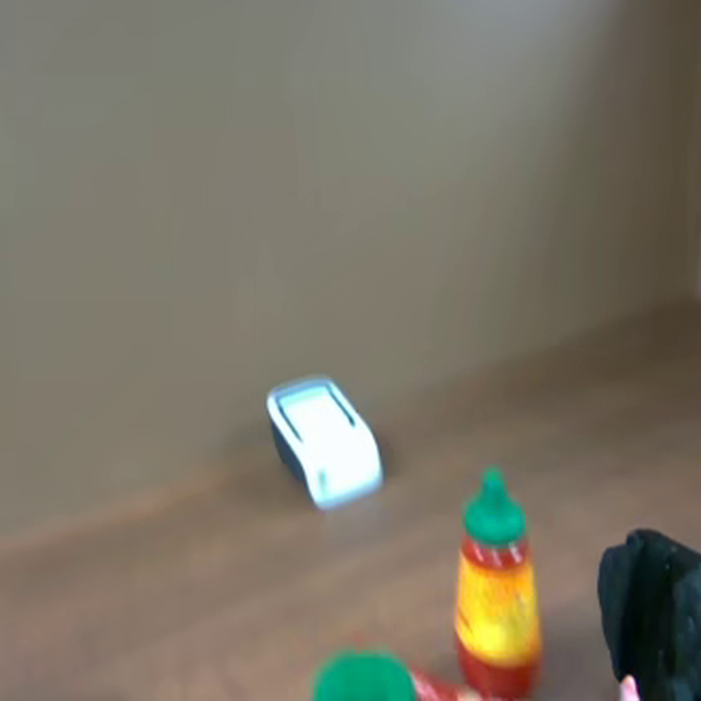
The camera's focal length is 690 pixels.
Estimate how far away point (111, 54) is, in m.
0.67
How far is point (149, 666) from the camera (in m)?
0.57
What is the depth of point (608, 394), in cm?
87.3
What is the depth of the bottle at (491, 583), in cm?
45.7
